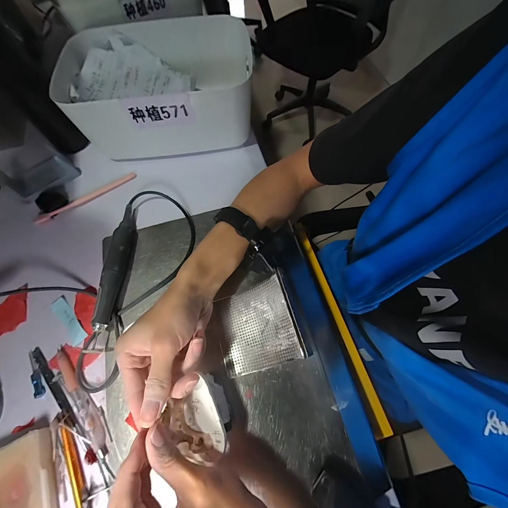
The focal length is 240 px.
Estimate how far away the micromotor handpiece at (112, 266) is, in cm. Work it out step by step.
Endpoints: (132, 205), (93, 329)
Physical size ≈ 18.6 cm
Size in the image = √((132 − 93)² + (329 − 205)²) = 130 px
Depth = focal length × physical size ÷ size in the image = 240 × 18.6 ÷ 130 = 34.3 cm
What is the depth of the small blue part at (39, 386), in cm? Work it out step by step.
Endpoints: (35, 371), (40, 397)
Physical size ≈ 3.4 cm
Size in the image = √((40 − 35)² + (397 − 371)²) = 26 px
Depth = focal length × physical size ÷ size in the image = 240 × 3.4 ÷ 26 = 31.4 cm
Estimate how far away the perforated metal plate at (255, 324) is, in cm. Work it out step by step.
Endpoints: (241, 292), (268, 369)
Physical size ≈ 10.1 cm
Size in the image = √((268 − 241)² + (369 − 292)²) = 82 px
Depth = focal length × physical size ÷ size in the image = 240 × 10.1 ÷ 82 = 29.6 cm
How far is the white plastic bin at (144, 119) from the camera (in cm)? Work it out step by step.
Endpoints: (49, 87), (251, 87)
Physical size ≈ 35.2 cm
Size in the image = 251 − 49 = 202 px
Depth = focal length × physical size ÷ size in the image = 240 × 35.2 ÷ 202 = 41.8 cm
